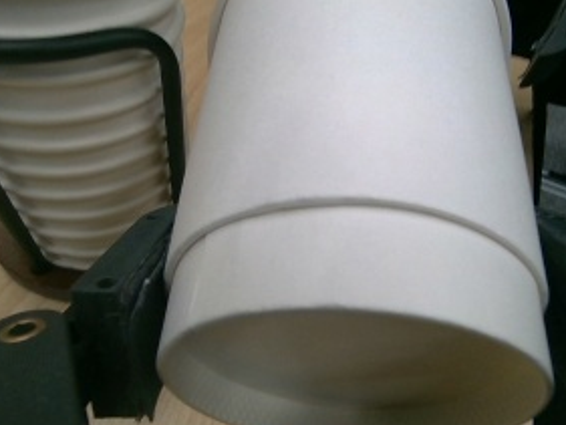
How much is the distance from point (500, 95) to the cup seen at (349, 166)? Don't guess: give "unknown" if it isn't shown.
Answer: In the real scene, point (500, 95) and the cup seen at (349, 166) are separated by 3.7 cm, point to point.
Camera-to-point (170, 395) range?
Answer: From the lens, point (170, 395) is about 18.7 cm away.
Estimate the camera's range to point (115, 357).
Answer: Looking through the camera, point (115, 357) is about 6.9 cm away.
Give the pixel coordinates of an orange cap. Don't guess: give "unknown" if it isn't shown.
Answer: unknown
